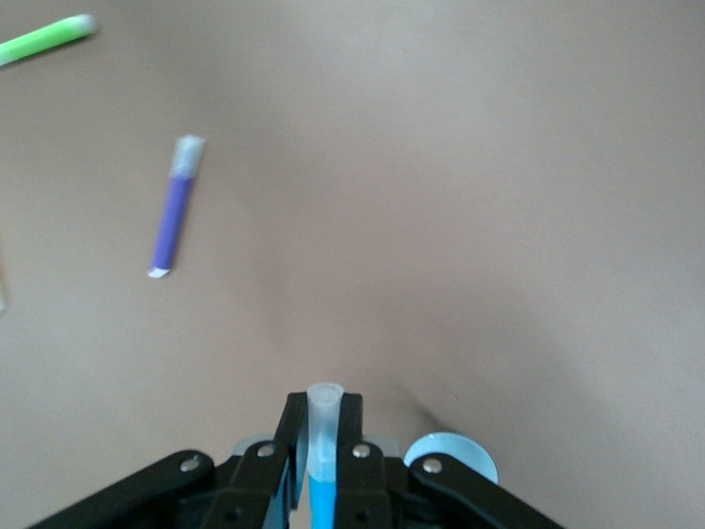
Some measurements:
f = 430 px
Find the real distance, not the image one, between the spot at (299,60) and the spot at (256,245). 15.7 centimetres
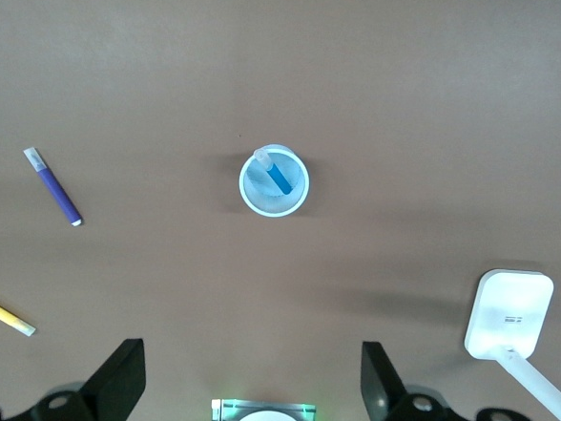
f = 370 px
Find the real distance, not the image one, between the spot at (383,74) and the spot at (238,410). 64.0 centimetres
